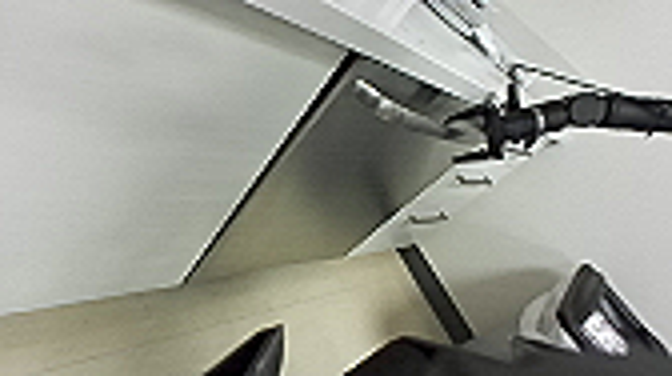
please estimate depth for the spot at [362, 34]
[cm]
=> That's 45.5 centimeters.
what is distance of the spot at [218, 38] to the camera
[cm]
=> That's 40.8 centimeters.
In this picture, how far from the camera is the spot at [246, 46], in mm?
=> Depth: 430 millimeters.
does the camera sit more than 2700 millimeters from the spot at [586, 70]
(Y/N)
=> N
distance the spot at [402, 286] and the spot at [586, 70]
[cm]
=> Close to 108.2 centimeters.
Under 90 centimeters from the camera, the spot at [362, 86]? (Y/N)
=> Y
